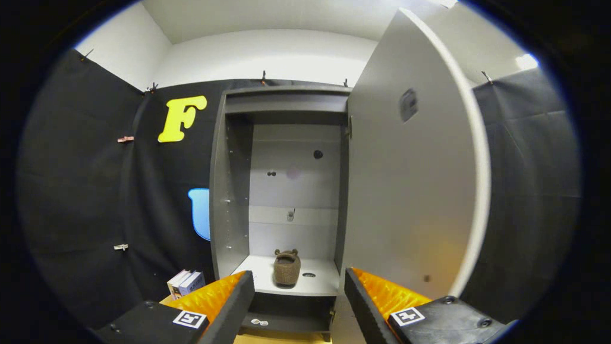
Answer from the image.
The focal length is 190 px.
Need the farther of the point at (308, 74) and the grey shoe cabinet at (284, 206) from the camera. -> That would be the point at (308, 74).
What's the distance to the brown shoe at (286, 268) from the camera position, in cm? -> 47.1 cm, roughly.
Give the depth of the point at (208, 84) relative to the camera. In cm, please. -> Looks like 94.2 cm.
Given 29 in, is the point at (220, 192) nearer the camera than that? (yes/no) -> Yes.
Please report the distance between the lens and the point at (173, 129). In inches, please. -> Approximately 34.5 in.
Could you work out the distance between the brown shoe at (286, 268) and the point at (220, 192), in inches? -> Looks like 11.9 in.
